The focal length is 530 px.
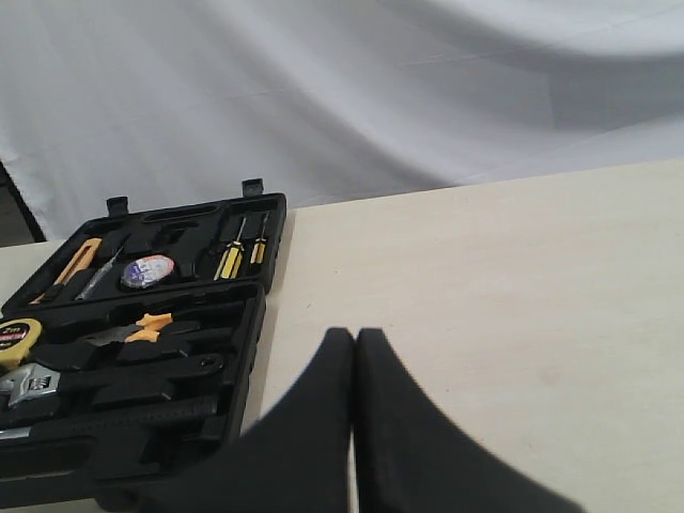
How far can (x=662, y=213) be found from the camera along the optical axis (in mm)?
559

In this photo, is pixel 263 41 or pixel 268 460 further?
pixel 263 41

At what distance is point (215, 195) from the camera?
1.062 metres

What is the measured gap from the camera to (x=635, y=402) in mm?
350

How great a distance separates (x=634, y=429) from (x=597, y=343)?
0.083 meters

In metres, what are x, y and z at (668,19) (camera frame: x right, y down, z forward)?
(0.546, -0.359, 0.886)

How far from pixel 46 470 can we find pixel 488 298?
14.51 inches

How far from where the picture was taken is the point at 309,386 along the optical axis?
0.088m

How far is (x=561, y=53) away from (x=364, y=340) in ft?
3.153

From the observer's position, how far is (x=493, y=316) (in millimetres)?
453

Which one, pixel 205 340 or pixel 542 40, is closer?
pixel 205 340

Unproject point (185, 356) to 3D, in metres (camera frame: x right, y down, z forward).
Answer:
(-0.126, 0.098, 0.427)

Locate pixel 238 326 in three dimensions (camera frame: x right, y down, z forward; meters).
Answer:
(-0.091, 0.081, 0.468)

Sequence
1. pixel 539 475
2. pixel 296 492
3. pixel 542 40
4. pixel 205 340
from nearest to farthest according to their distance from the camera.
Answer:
pixel 296 492
pixel 539 475
pixel 205 340
pixel 542 40

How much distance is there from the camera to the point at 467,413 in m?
0.362

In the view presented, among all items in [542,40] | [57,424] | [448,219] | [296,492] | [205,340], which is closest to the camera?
[296,492]

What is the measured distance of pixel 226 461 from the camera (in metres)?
0.064

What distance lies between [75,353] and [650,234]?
1.791ft

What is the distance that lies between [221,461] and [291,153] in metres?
0.970

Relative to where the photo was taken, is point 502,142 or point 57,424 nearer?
point 57,424

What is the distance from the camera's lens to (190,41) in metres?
0.920

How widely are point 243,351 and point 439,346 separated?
6.22 inches

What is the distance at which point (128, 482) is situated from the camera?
0.319 m
